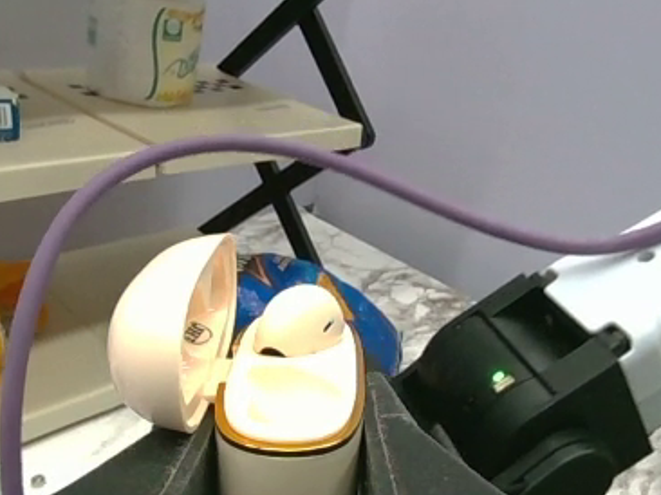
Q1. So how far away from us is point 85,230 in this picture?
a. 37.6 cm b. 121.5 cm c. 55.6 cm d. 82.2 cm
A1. d.

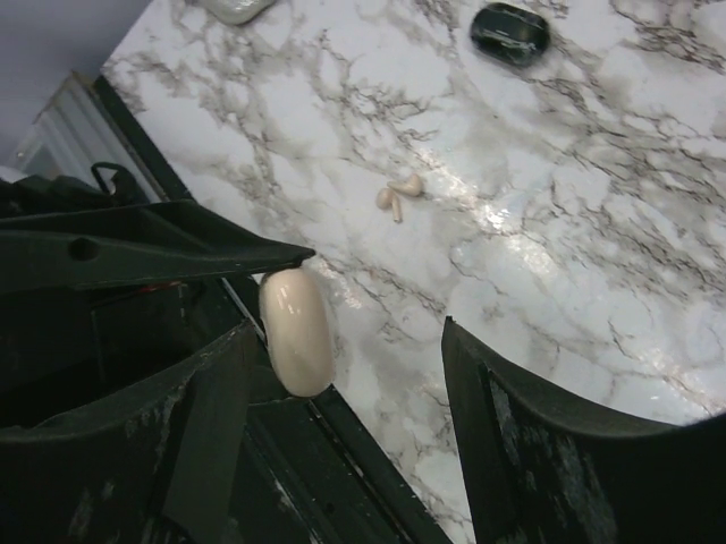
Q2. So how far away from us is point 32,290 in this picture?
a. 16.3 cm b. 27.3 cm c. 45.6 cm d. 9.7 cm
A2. a.

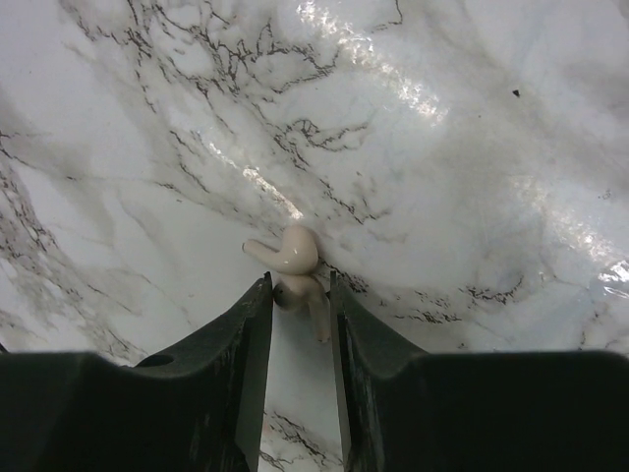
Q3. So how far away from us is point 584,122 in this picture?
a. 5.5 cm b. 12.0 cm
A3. b.

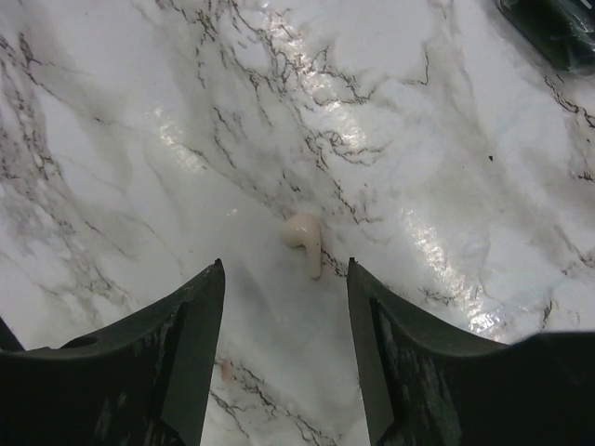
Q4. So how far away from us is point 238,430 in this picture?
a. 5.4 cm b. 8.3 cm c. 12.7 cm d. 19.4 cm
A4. d.

